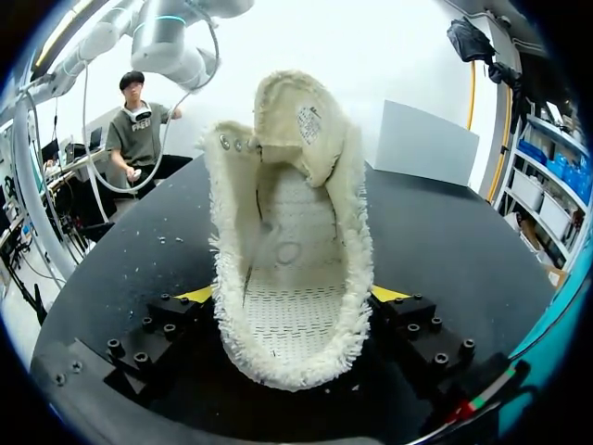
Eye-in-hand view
how far is it the spot at pixel column 397, row 222 to the spot at pixel column 167, row 285
Measure in cm.
=> About 23.2 cm apart.
what depth is the spot at pixel column 400, row 189 at
Measure in cm.
=> Depth: 28.6 cm.
For the log: distance between the spot at pixel column 460, row 235 and the spot at pixel column 453, row 264, in cm?
=> Close to 6.9 cm.
